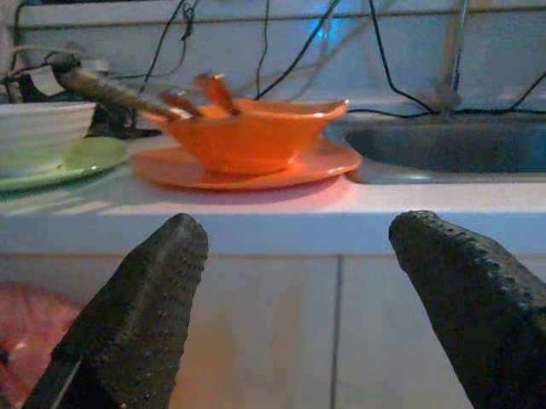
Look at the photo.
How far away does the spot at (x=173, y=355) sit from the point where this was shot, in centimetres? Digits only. 7.5
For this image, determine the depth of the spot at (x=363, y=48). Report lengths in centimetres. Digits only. 65.4
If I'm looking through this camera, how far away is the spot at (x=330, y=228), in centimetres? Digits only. 25.3
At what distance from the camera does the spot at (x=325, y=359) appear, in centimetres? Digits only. 31.6
